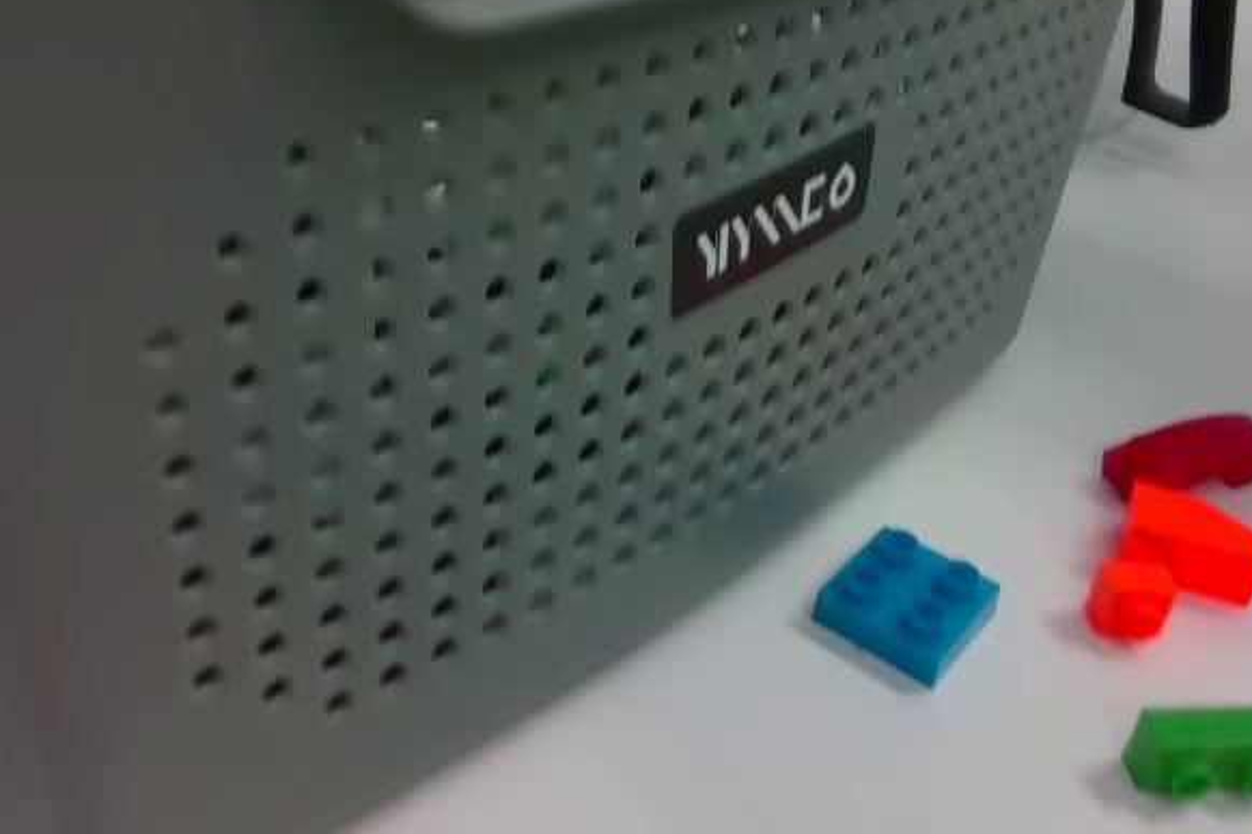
Checking the blue block @ (x=906, y=604) against the grey storage bin @ (x=434, y=341), the one with less depth is the grey storage bin.
